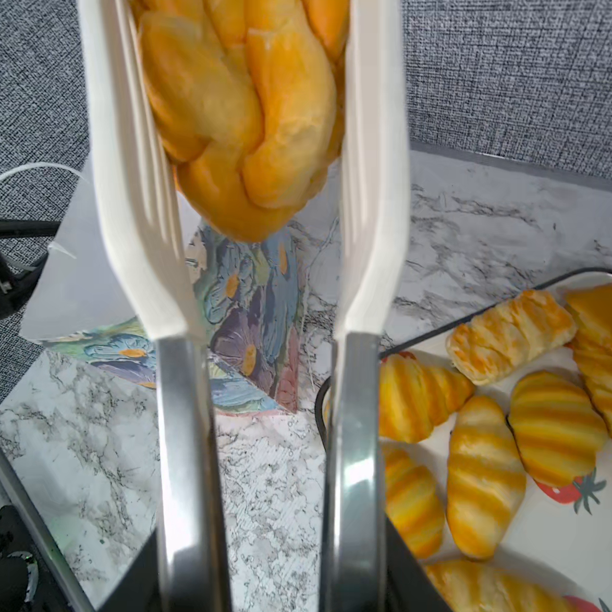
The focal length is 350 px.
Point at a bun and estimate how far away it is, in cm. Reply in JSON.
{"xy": [524, 327], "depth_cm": 34.3}
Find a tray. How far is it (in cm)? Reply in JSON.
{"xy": [597, 550], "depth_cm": 29.2}
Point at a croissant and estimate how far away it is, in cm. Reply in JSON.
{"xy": [486, 476], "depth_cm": 30.8}
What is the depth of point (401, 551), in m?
0.07
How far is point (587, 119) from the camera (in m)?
0.42
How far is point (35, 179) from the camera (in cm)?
57.2
